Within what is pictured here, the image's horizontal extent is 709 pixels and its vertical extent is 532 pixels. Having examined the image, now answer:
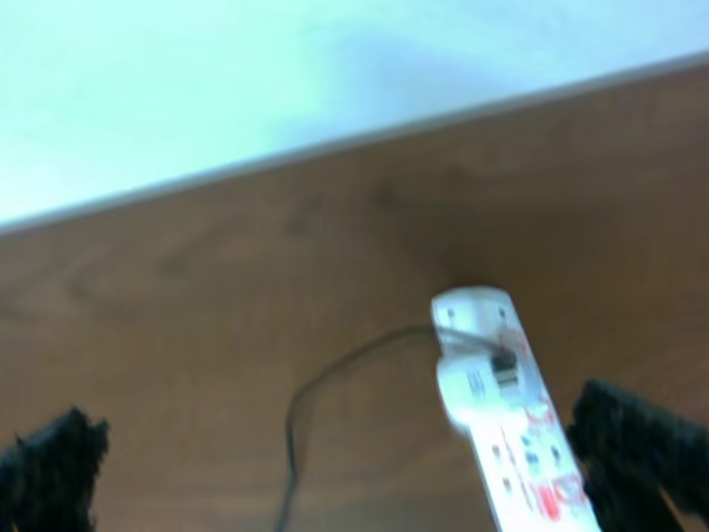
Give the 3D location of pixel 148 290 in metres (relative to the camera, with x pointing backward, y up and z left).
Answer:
(-0.471, -0.025, 0.209)

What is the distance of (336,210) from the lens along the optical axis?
1.603 feet

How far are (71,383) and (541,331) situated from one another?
0.430 metres

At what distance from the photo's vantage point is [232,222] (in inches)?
19.49

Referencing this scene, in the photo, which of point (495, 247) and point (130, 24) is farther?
point (495, 247)

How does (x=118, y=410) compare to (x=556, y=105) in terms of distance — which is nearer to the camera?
(x=118, y=410)

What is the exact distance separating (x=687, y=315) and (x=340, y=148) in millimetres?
350

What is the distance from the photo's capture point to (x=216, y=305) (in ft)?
1.496

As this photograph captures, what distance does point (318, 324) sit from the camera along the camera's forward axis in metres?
0.438

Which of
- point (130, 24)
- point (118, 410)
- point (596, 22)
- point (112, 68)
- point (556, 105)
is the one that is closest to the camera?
point (130, 24)

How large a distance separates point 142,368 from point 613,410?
17.04 inches

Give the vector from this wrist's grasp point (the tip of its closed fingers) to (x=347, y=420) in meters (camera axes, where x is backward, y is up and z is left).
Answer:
(-0.305, -0.094, -0.002)

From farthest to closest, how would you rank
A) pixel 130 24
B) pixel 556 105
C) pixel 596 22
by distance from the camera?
pixel 556 105
pixel 596 22
pixel 130 24

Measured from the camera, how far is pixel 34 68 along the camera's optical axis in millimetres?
374

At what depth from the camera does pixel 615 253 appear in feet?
1.445

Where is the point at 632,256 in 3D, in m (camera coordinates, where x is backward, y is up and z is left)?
(-0.438, 0.009, -0.243)

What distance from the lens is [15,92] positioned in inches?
15.29

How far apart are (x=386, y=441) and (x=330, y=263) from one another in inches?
6.63

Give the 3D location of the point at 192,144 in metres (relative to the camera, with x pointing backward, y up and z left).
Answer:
(-0.486, 0.127, 0.169)

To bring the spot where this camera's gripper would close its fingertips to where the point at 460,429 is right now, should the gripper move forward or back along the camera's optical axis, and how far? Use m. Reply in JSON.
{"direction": "forward", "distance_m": 0.294}

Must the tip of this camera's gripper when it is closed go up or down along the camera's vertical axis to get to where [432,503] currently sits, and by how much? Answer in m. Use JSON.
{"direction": "down", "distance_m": 0.145}

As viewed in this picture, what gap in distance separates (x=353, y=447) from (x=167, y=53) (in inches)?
14.22

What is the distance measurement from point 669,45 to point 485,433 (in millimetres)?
436

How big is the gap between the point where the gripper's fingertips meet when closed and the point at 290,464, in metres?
0.323

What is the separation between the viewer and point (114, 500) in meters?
0.387

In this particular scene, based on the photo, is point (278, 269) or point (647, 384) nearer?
point (647, 384)

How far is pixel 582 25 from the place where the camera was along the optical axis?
0.460 m
